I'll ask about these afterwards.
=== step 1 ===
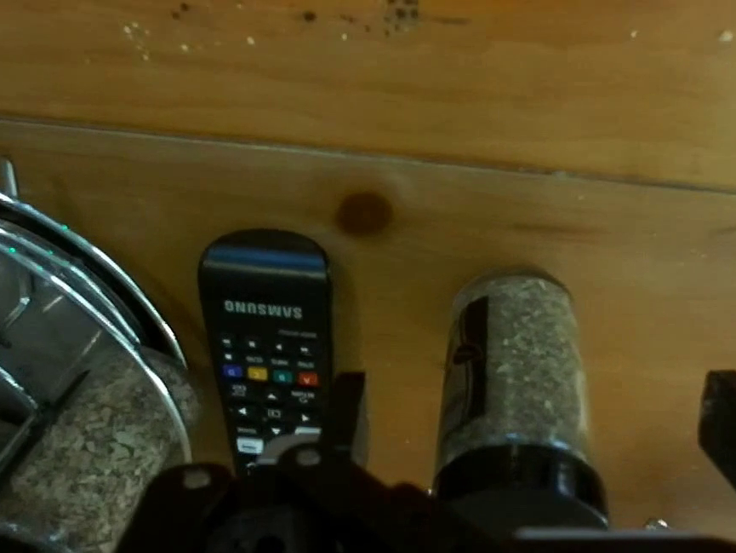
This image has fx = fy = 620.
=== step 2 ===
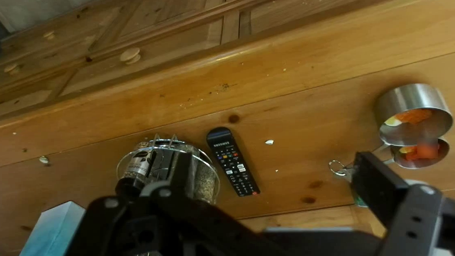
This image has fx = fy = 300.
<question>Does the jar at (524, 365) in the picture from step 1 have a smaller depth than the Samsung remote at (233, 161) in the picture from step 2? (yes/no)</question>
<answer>yes</answer>
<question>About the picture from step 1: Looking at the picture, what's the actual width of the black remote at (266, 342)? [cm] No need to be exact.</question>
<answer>4</answer>
